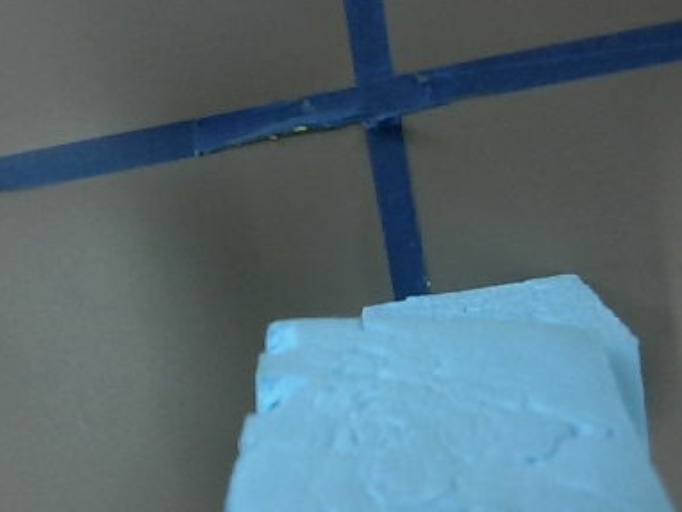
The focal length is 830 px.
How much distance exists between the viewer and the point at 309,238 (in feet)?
0.738

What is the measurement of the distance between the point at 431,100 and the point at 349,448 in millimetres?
119

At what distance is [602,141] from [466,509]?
0.439 ft

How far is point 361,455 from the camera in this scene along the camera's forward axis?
11.9cm

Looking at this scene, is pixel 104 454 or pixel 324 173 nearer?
pixel 324 173

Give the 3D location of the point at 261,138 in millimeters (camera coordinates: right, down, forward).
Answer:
(-21, -31, 220)

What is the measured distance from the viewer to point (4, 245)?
23.0 cm

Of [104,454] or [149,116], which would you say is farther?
[104,454]

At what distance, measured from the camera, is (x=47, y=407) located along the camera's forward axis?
241 millimetres

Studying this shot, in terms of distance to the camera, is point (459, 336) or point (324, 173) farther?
point (324, 173)

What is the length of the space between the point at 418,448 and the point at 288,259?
113 mm

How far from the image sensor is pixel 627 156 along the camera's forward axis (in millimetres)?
215

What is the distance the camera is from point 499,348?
0.472 ft

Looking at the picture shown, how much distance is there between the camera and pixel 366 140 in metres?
0.218

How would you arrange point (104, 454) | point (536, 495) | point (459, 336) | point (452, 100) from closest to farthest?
1. point (536, 495)
2. point (459, 336)
3. point (452, 100)
4. point (104, 454)

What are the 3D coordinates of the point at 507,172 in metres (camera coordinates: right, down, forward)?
(0.044, -0.022, 0.218)

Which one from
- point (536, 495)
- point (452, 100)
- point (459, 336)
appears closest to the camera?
point (536, 495)

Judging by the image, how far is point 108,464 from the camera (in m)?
0.243

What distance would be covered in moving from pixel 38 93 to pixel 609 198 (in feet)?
0.504

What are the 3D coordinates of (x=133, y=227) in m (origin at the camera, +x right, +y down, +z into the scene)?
(-0.057, -0.008, 0.227)

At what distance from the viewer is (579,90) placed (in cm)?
21.2

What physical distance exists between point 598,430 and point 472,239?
10.3 cm

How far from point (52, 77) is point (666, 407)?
19.0 cm
